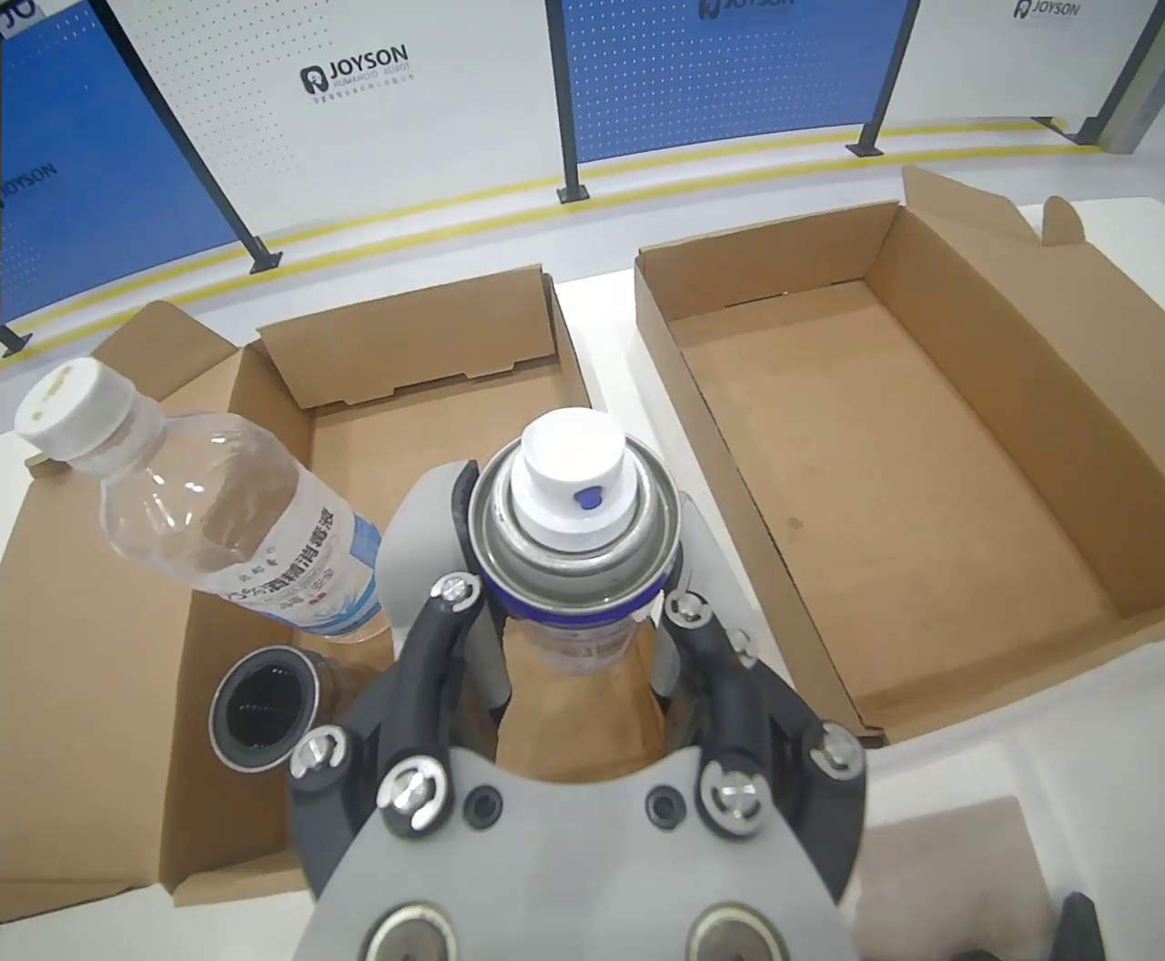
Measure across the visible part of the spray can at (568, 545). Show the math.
Real span ≈ 5.0 cm
Opposite edges: (498, 597), (667, 473)
Apparent span = √((667 - 498)² + (597 - 473)²) = 210 px
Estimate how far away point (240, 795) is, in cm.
19.6
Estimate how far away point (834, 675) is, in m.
0.169
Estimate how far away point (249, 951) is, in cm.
18.8
